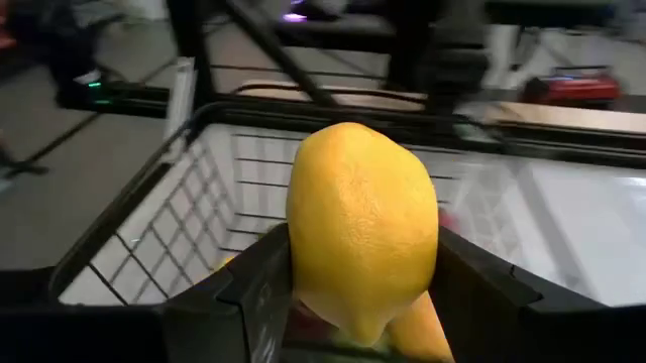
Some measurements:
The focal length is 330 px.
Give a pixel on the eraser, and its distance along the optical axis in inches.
No eraser in view.
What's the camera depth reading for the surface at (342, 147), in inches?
Around 3.7 inches.
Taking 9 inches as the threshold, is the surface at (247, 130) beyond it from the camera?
Yep.
